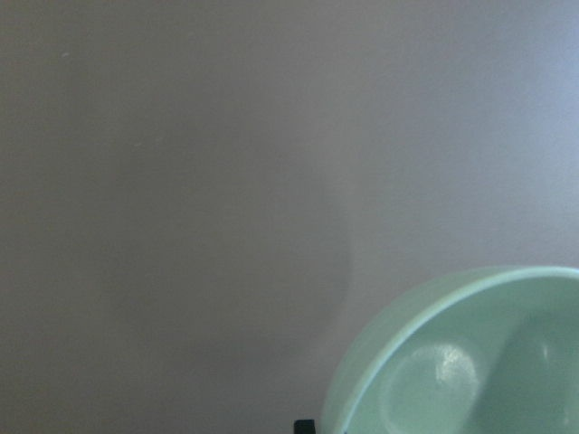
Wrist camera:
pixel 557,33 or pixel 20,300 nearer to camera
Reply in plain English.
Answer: That would be pixel 20,300.
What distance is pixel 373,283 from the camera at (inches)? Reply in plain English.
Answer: About 10.0 inches from the camera.
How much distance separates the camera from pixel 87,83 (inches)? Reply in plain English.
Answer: About 8.1 inches.
